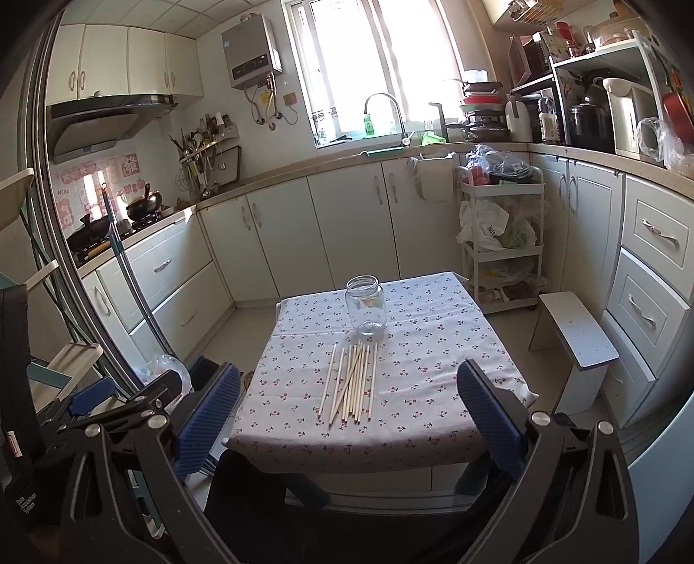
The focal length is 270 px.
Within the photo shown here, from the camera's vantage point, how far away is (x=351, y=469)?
36.7cm

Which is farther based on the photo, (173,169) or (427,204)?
(173,169)

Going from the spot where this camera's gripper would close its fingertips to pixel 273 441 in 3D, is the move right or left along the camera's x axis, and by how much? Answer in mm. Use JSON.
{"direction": "left", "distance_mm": 126}

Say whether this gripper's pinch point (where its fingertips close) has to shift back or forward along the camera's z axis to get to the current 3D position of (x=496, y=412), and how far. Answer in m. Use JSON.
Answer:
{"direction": "back", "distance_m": 0.052}

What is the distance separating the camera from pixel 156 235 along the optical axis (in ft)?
3.573

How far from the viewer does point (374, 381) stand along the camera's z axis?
0.463 m

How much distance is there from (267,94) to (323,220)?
109.8 cm

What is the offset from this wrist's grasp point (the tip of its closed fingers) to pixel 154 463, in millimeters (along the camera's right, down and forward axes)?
(-55, 11, -82)

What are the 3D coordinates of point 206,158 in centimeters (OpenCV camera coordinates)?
(-104.6, -96.8, 157.2)

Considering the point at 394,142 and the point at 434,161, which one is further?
the point at 394,142

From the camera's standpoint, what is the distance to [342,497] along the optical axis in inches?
23.74

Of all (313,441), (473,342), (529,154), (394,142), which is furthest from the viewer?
(394,142)

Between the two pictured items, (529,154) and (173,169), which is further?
(173,169)

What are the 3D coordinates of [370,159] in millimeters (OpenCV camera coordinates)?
(99, -608, 1136)

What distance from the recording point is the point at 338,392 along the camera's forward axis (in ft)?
1.507

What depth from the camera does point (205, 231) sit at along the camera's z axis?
1.466m

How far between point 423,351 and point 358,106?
1.708 m

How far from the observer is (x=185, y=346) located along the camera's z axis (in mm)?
1248

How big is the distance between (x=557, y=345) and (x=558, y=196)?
619mm

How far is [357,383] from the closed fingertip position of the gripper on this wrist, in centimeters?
36.6

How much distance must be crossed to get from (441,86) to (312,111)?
0.917 metres

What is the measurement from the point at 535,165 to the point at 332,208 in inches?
40.75

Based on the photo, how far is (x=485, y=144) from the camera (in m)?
0.948

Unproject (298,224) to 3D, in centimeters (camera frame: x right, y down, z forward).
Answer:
(-26.7, -34.9, 136.3)

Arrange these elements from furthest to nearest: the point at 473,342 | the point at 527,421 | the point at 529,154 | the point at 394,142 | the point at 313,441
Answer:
the point at 394,142 → the point at 529,154 → the point at 473,342 → the point at 313,441 → the point at 527,421

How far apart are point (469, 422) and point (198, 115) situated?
2.418 metres

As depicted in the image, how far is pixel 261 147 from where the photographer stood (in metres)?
1.652
